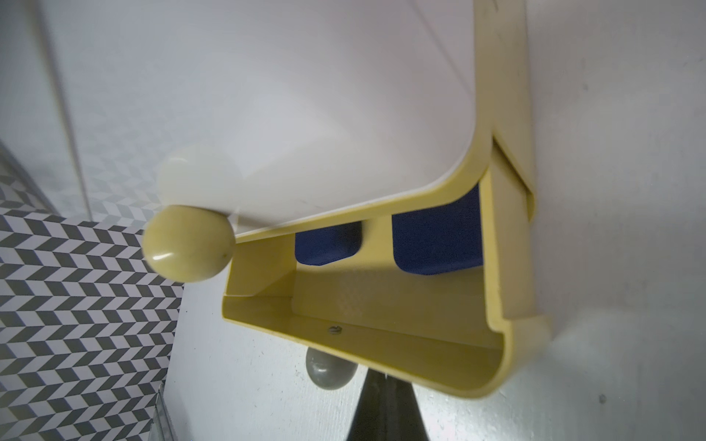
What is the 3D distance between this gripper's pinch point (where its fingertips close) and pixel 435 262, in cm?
5.0

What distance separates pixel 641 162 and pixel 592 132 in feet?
0.063

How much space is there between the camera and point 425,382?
0.078 metres

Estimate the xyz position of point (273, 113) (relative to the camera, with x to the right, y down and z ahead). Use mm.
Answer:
(-17, -19, 43)

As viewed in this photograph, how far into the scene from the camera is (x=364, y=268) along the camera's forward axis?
0.546ft

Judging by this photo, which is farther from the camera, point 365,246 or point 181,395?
point 181,395

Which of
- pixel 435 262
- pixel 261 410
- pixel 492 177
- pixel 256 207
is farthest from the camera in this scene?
pixel 261 410

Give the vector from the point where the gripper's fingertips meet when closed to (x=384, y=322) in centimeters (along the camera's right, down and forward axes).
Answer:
(0.8, 0.1, 5.4)

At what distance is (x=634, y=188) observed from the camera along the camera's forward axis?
89mm

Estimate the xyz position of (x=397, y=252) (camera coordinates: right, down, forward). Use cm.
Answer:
(1.4, 1.0, 12.6)

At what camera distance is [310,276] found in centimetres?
20.5

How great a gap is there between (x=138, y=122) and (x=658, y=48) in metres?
0.161

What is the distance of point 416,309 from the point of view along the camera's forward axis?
137 mm

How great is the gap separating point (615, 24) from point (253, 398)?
35.7 centimetres

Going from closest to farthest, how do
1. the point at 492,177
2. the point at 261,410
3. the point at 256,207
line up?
1. the point at 492,177
2. the point at 256,207
3. the point at 261,410

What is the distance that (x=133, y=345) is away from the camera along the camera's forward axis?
1.674 ft

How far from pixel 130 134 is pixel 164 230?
0.137ft

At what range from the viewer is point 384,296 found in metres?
0.152

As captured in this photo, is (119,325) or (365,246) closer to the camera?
(365,246)

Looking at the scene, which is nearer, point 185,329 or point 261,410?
point 261,410

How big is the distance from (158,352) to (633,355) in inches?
29.31

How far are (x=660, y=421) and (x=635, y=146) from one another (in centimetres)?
8.7

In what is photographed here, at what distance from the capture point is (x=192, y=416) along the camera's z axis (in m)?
0.364

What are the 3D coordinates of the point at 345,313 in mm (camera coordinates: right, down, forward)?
(-17, 54, 171)

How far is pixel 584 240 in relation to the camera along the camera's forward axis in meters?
0.096

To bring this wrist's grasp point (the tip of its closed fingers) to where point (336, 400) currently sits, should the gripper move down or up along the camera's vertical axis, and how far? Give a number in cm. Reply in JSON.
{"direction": "down", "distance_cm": 6.0}

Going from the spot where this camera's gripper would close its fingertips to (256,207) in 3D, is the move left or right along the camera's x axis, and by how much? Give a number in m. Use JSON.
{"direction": "left", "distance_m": 0.039}
